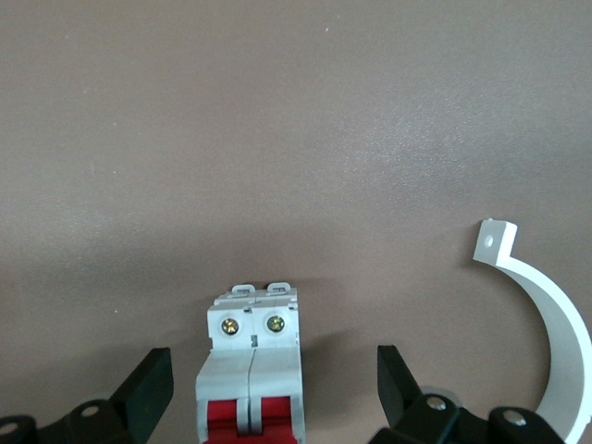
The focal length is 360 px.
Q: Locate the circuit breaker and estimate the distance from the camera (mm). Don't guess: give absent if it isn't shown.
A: column 251, row 371, 124 mm
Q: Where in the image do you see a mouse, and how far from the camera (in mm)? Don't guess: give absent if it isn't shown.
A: absent
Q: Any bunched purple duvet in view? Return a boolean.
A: False
